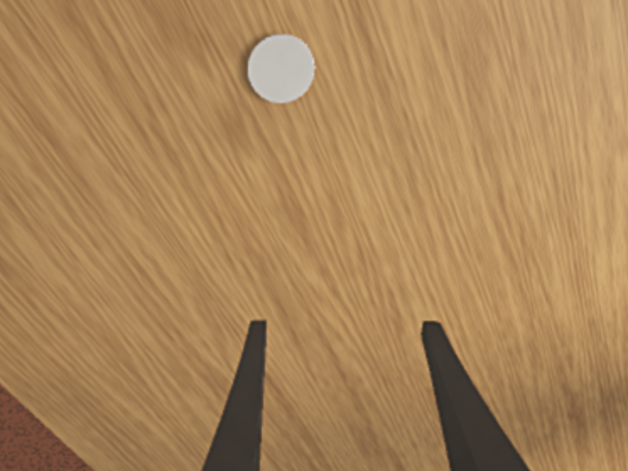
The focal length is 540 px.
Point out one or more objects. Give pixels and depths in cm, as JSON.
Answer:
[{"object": "coin", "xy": [281, 68], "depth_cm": 18.5}]

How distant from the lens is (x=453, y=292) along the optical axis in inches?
9.66

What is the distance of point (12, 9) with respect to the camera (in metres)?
0.167

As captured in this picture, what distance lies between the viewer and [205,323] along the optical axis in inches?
9.38

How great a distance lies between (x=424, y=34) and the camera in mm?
187

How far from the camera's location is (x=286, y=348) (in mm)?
251

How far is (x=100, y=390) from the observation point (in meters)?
0.251

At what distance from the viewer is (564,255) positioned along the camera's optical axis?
0.794 feet

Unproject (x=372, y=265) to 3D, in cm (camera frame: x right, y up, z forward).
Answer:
(2.4, -1.3, 23.3)

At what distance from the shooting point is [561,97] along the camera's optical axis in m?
0.205
